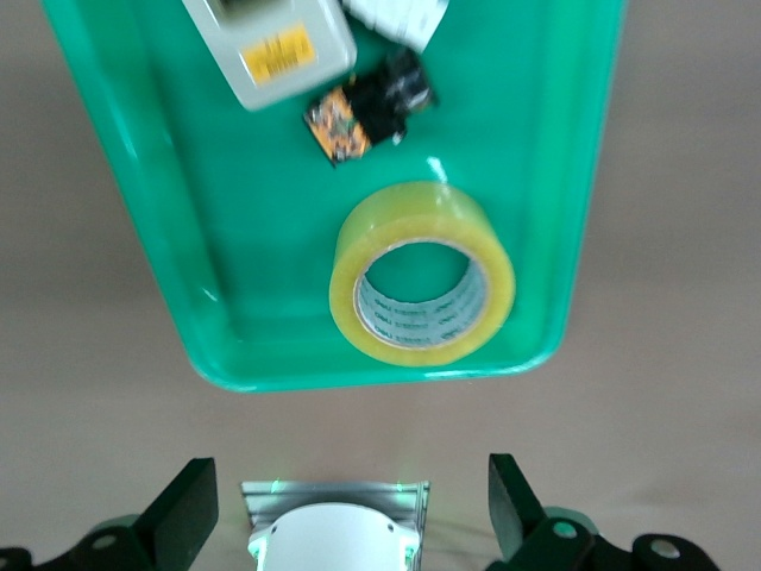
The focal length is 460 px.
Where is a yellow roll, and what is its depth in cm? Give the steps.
Pixel: (426, 333)
Edges: (422, 182), (422, 365)
Size in pixels = 365 - 182 = 183 px
Real size ≈ 11.8 cm
Depth = focal length * real size / size in pixels = 460 * 11.8 / 183 = 29.7 cm
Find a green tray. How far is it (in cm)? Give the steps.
Pixel: (239, 205)
Edges: (124, 195), (590, 195)
Size in pixels = 590 - 124 = 466 px
Real size ≈ 26.5 cm
Depth = focal length * real size / size in pixels = 460 * 26.5 / 466 = 26.2 cm
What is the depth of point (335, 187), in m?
0.286
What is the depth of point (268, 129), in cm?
26.3
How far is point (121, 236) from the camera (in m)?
0.303
